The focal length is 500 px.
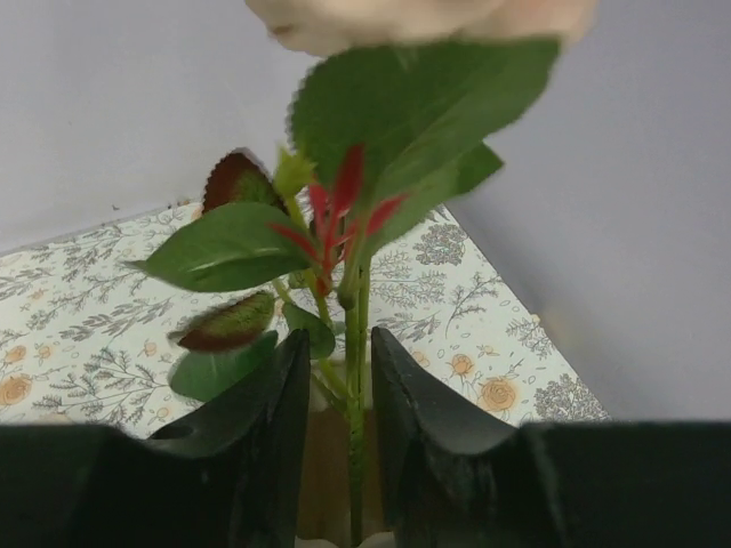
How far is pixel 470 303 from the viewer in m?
0.48

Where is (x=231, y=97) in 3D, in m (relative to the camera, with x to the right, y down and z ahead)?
(-0.144, -0.188, 0.520)

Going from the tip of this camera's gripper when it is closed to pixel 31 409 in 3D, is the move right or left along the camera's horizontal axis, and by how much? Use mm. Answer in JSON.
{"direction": "left", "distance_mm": 277}

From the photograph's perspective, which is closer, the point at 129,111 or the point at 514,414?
the point at 514,414

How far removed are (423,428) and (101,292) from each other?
0.49 meters

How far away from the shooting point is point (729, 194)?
0.29m

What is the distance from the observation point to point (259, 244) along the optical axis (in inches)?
4.34

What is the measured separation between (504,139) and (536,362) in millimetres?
209

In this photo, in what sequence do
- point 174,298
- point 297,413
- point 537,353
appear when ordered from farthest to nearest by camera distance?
point 174,298 → point 537,353 → point 297,413

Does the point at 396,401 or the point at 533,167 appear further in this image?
the point at 533,167

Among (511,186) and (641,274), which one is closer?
(641,274)

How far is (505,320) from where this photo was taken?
467 millimetres

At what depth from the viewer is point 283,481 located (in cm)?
9.6

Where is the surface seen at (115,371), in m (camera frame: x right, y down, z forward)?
(-0.223, 0.087, 0.427)

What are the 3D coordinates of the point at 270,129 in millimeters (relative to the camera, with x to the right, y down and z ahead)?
(-111, -167, 566)

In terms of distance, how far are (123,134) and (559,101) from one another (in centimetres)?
41.4

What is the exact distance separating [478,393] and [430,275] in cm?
13.2

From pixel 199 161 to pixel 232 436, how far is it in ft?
1.77

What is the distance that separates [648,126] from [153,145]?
45.6 centimetres

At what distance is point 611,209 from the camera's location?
37.6 cm

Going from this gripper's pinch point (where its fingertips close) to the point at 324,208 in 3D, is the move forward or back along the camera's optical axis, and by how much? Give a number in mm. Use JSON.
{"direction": "back", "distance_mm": 40}

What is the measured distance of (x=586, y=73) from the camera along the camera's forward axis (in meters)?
0.36

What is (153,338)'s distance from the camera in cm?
45.0

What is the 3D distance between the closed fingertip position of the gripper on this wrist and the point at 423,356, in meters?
0.30

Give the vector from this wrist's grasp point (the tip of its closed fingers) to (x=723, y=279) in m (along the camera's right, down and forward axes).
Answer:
(0.227, -0.017, 0.161)

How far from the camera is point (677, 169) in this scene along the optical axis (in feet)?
1.04

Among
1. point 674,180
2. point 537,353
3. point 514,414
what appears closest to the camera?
point 674,180
